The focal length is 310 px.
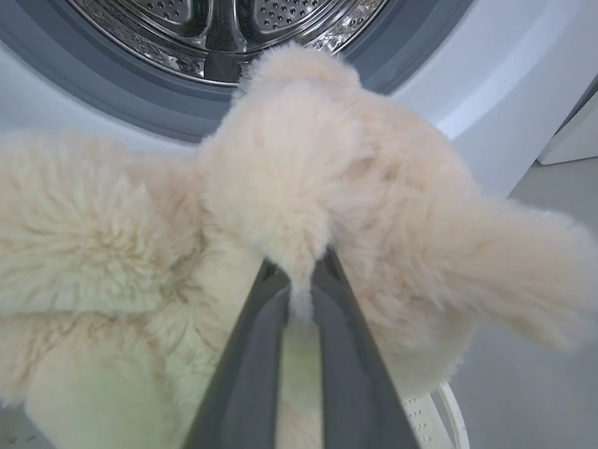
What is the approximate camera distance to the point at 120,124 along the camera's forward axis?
0.253 m

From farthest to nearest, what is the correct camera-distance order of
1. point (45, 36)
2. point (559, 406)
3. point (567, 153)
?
1. point (567, 153)
2. point (559, 406)
3. point (45, 36)

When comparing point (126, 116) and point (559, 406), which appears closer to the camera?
point (126, 116)

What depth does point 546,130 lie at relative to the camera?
0.299m

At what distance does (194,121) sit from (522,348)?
0.547 metres

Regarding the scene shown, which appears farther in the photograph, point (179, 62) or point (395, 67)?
point (179, 62)

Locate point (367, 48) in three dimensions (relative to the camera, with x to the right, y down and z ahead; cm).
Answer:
(6.3, -16.5, 27.9)

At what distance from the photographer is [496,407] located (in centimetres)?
41.1

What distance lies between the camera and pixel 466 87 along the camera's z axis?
0.871 feet

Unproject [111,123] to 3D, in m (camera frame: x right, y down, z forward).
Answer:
(-0.156, -0.084, 0.251)

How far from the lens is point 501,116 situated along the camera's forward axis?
0.274 m

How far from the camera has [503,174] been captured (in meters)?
0.350

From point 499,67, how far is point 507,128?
62mm

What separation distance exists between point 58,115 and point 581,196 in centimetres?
88.0

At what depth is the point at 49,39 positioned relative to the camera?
191mm

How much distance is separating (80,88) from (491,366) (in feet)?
1.919

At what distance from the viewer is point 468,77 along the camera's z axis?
0.258 metres

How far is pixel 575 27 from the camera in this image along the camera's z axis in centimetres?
21.5

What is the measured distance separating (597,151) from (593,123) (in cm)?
10.6

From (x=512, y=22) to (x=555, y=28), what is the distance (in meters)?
0.037

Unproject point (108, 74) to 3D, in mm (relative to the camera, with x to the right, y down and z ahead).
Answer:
(-138, -108, 217)

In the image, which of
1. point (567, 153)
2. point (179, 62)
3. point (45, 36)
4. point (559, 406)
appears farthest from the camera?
point (567, 153)

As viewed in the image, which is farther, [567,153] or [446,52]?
[567,153]
